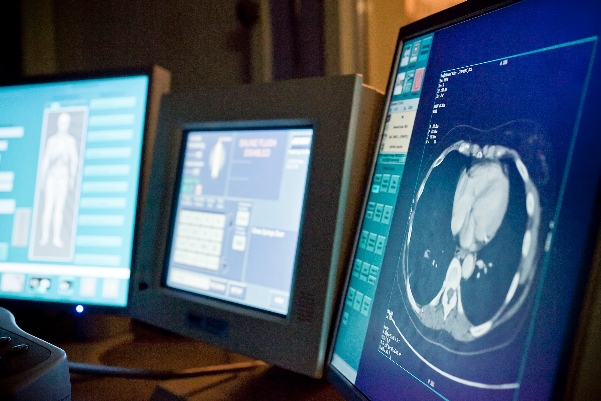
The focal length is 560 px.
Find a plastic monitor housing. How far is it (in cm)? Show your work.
Pixel: (318, 224)
Endpoints: (224, 347), (308, 80)
Size in the image = √((308 − 224)² + (347 − 80)²) = 280 px
Actual size ≈ 30.4 cm
Distance = focal length × actual size / size in the image = 560 × 30.4 / 280 = 60.8 cm
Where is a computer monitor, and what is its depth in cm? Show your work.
Pixel: (255, 215)
Endpoints: (214, 344), (299, 80)
Size in the image = √((299 − 214)² + (344 − 80)²) = 277 px
Actual size ≈ 31.6 cm
Distance = focal length × actual size / size in the image = 560 × 31.6 / 277 = 63.9 cm
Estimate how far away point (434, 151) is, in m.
0.470
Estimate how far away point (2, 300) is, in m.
0.749
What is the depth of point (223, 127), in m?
0.689
